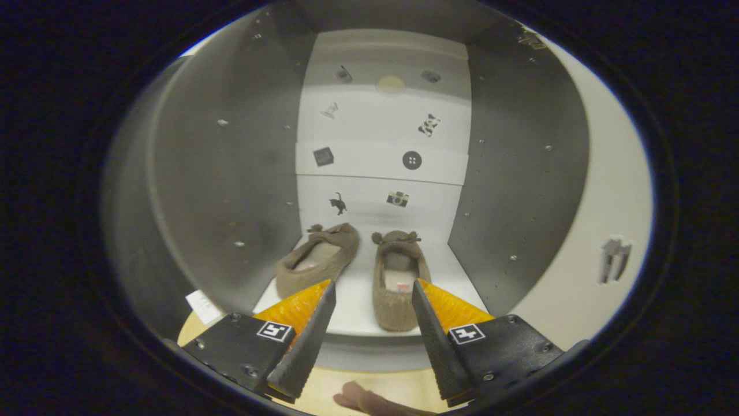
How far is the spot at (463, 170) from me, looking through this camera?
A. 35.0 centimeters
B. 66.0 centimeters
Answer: A
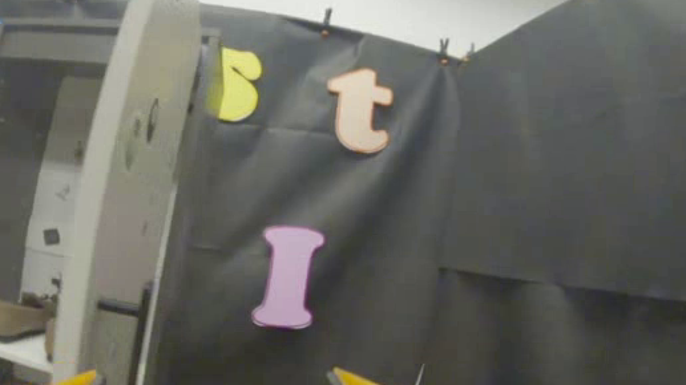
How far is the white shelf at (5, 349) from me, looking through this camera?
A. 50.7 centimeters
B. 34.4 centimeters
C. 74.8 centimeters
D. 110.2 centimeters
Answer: A
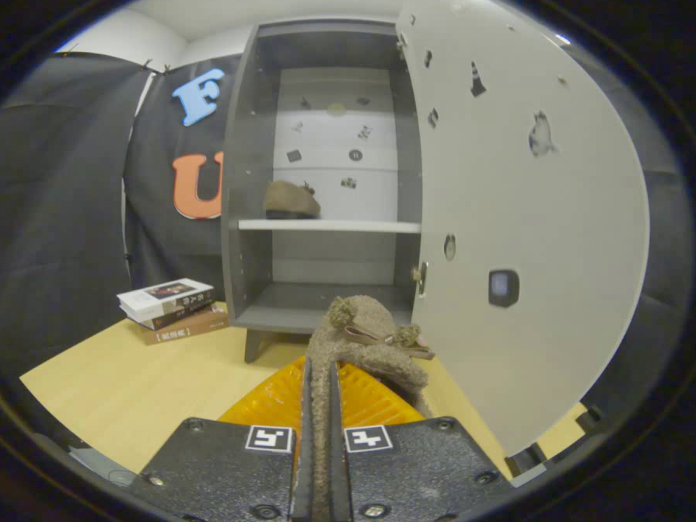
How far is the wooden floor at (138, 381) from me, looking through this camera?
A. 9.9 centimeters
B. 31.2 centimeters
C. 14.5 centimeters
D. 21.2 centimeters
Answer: B
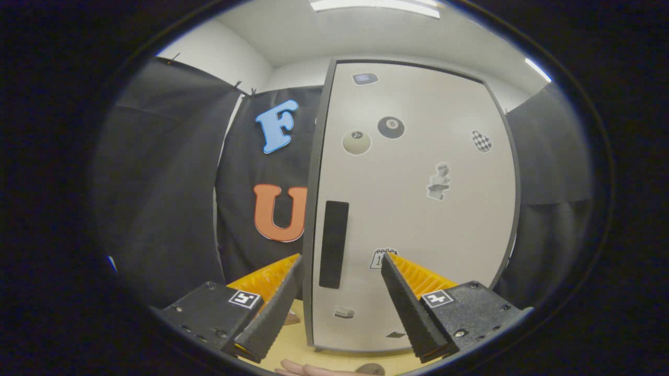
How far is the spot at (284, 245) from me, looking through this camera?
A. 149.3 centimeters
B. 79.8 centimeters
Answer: B
